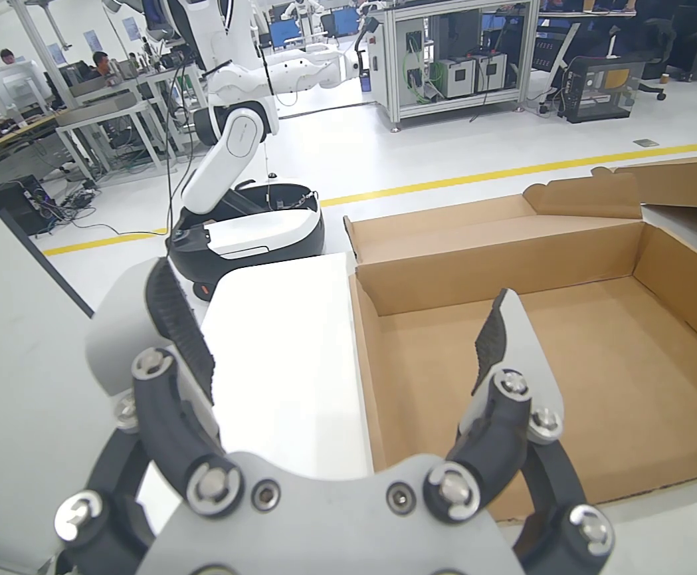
distance camera to the spot at x=0, y=71 = 2.36 m
the spot at x=78, y=127 depth from viewpoint = 2.62 m
the spot at x=600, y=39/the spot at x=268, y=237 closer to camera = the spot at x=268, y=237
the spot at x=3, y=185 depth value = 2.20 m
the spot at x=558, y=32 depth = 2.42 m
the spot at x=575, y=58 camera depth = 2.28 m
